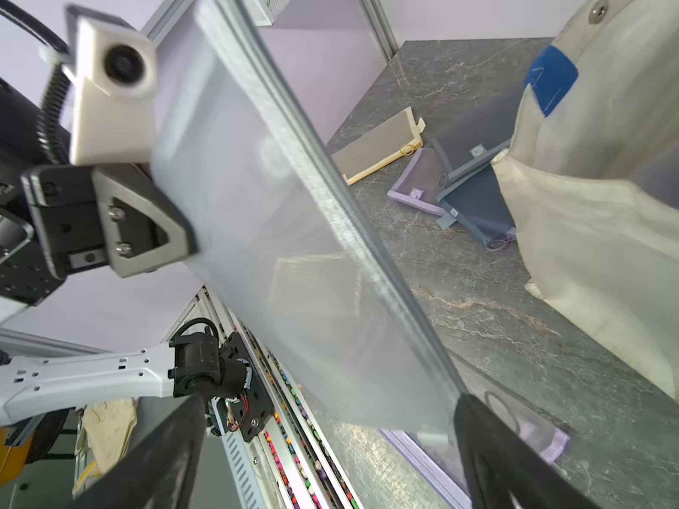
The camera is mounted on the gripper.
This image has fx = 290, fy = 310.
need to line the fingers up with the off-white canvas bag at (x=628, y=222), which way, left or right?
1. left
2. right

2

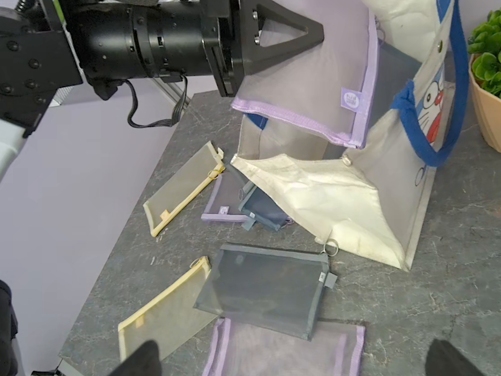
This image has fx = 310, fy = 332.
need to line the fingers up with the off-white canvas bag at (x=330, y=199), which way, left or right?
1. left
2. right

2

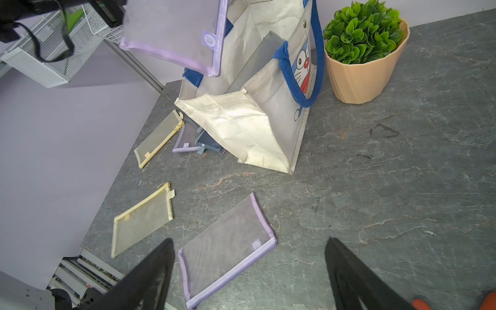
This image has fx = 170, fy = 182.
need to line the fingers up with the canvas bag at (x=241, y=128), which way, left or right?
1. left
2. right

1

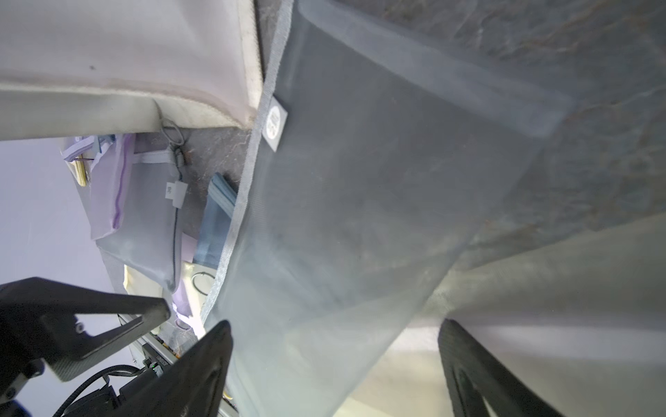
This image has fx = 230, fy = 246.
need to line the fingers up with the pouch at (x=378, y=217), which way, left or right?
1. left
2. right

2

